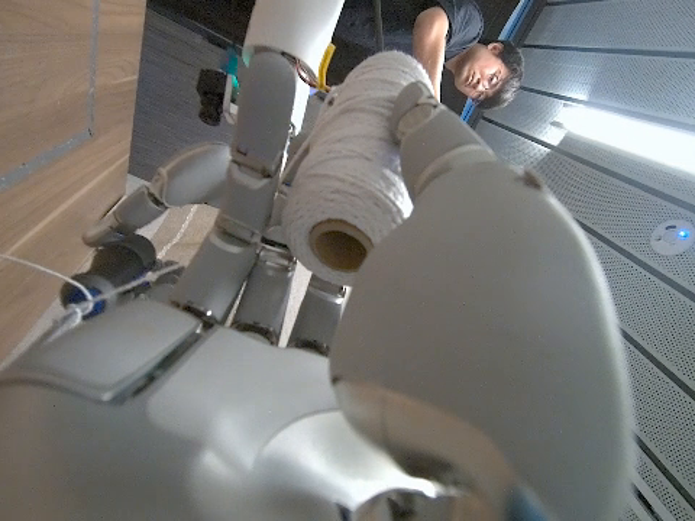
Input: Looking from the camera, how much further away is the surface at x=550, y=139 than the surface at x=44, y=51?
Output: 94.5 cm
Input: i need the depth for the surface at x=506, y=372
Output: 4.8 cm
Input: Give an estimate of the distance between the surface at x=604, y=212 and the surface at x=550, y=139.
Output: 39.1 cm
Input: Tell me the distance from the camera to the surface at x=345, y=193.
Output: 10.2 cm
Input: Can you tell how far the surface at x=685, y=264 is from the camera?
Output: 90.4 cm
